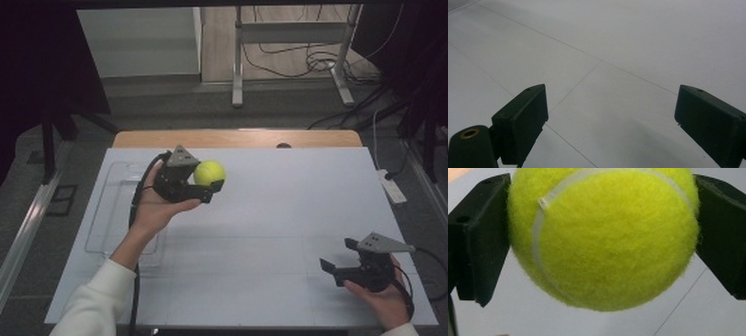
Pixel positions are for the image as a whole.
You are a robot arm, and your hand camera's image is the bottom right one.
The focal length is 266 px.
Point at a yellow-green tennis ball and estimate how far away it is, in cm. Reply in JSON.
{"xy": [604, 212], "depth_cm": 7.9}
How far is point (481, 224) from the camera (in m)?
0.08
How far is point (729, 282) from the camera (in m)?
0.09
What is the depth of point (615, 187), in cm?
7.9
